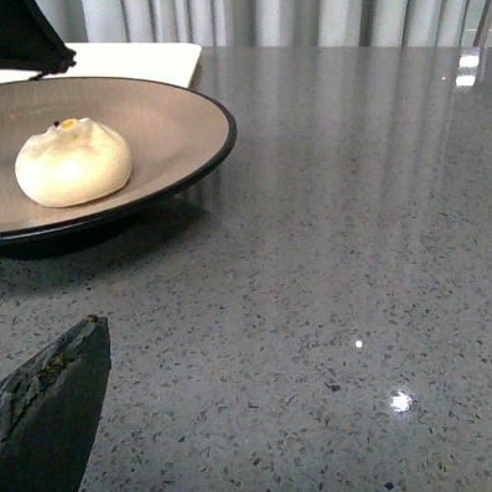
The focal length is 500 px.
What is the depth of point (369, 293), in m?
0.232
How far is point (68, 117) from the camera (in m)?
0.356
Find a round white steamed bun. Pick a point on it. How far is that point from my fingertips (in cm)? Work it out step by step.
Where the fingertips would meet: pixel (298, 331), depth: about 10.0 cm
Round white steamed bun: pixel (76, 164), depth: about 25.0 cm
Ahead = object depth - fingertip depth = 25.0 - 10.0 = 15.0 cm
Right of the fingertips: about -10.1 cm
Down from the fingertips: about -5.1 cm
Distance = sqrt(ahead^2 + right^2 + down^2) = sqrt(15.0^2 + (-10.1)^2 + (-5.1)^2) = 18.8 cm
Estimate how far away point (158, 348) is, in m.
0.200
